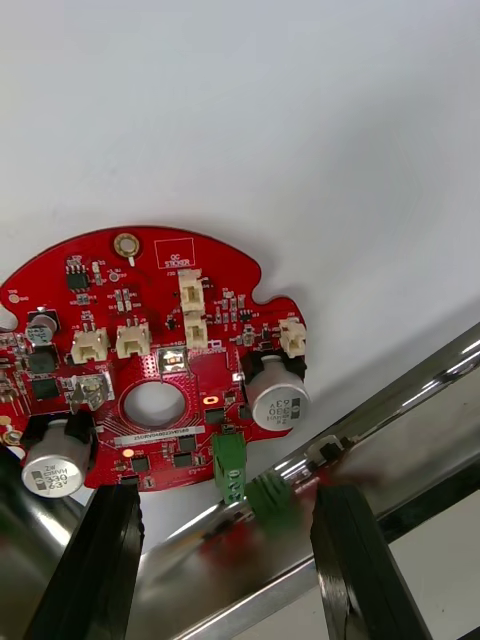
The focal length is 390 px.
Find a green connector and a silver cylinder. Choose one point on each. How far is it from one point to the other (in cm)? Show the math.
Green connector: pixel (229, 456), depth ~ 11.9 cm
Silver cylinder: pixel (275, 396), depth ~ 10.1 cm
Gap in the image plane ~ 2.5 cm
Depth gap = 11.9 - 10.1 = 1.8 cm
Total distance = sqrt(gap in the image plane**2 + depth gap**2) = sqrt(2.5**2 + 1.8**2) = 3.1 cm
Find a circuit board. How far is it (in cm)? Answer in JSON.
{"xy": [114, 314], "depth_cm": 10.1}
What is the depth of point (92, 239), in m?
0.093
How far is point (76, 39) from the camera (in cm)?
9.5
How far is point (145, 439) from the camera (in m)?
0.122
